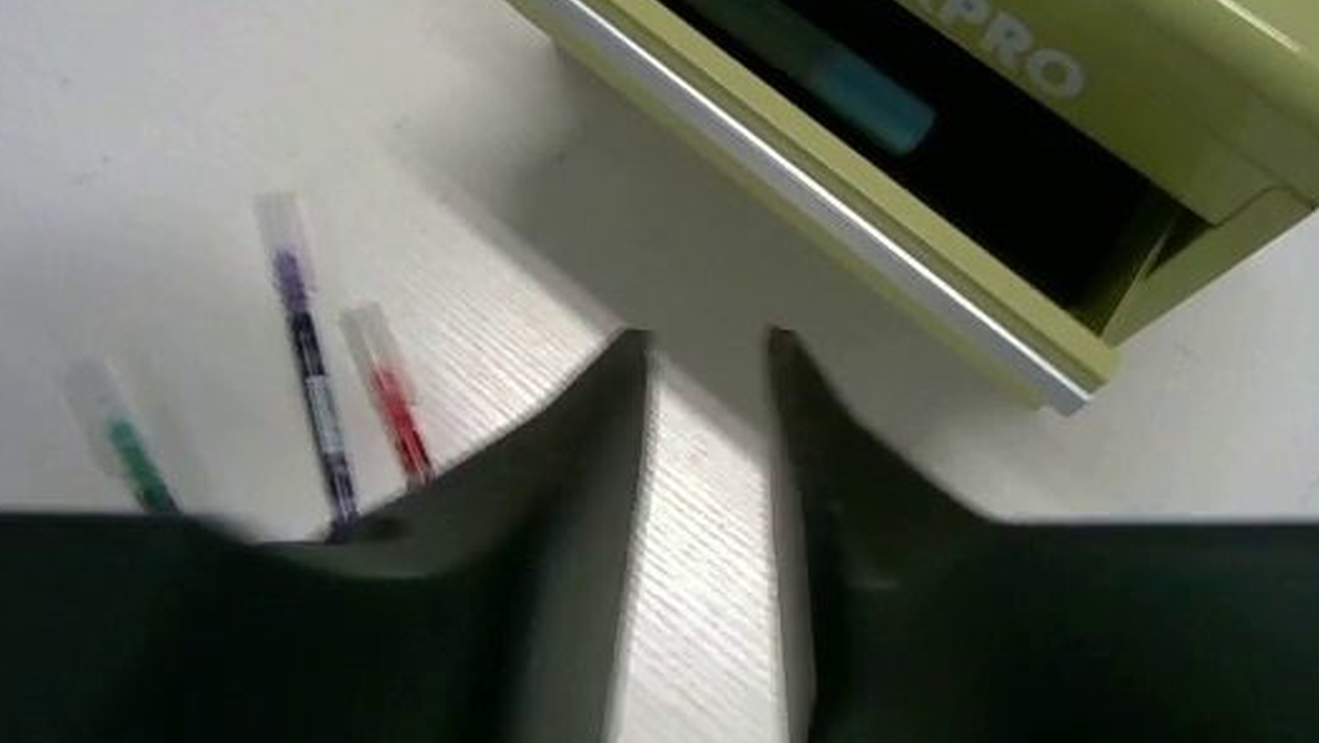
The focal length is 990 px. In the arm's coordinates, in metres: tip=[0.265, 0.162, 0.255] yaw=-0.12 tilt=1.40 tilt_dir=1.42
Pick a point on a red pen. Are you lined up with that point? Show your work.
Red pen: at (363, 323)
Spot straight below the gripper: (604, 606)
Error right in the picture ≈ -0.102 m
Error up in the picture ≈ 0.101 m
Picture right, in the arm's axes = (cos(yaw), sin(yaw)) = (cos(-0.12), sin(-0.12)) = (0.993, -0.120)
Picture up, in the arm's axes = (-sin(yaw), cos(yaw)) = (0.120, 0.993)
Move = error right × picture right + error up × picture up = -0.102 × (0.993, -0.120) + 0.101 × (0.120, 0.993) = (-0.089, 0.113) m
Goal = tip + move = (0.265, 0.162) + (-0.089, 0.113) = (0.176, 0.275) m
Distance to move = √((-0.089)² + 0.113²) = 0.144 m
Lined up (within 0.02 m)? 0.144 ≥ 0.02, so no
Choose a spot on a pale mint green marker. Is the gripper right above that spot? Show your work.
Pale mint green marker: at (96, 394)
Spot straight below the gripper: (604, 606)
Error right in the picture ≈ -0.189 m
Error up in the picture ≈ 0.065 m
Picture right, in the arm's axes = (cos(yaw), sin(yaw)) = (cos(-0.12), sin(-0.12)) = (0.993, -0.120)
Picture up, in the arm's axes = (-sin(yaw), cos(yaw)) = (0.120, 0.993)
Move = error right × picture right + error up × picture up = -0.189 × (0.993, -0.120) + 0.065 × (0.120, 0.993) = (-0.180, 0.087) m
Goal = tip + move = (0.265, 0.162) + (-0.180, 0.087) = (0.085, 0.249) m
Distance to move = √((-0.180)² + 0.087²) = 0.200 m
Lined up (within 0.02 m)? 0.200 ≥ 0.02, so no
